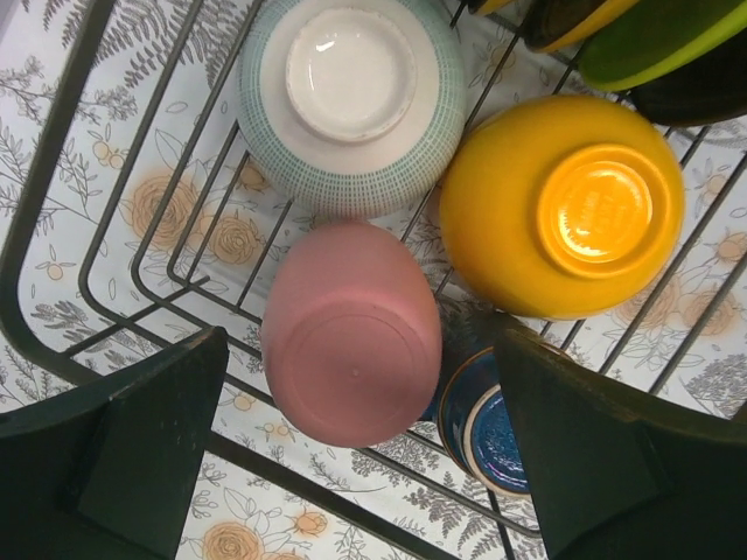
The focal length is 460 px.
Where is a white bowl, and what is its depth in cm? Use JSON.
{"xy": [354, 90], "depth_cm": 16.8}
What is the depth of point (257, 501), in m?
0.292
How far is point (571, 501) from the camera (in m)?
0.095
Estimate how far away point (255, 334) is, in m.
0.272
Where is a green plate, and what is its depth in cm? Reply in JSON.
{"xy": [657, 35], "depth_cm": 15.9}
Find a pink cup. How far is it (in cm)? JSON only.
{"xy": [351, 326], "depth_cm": 13.4}
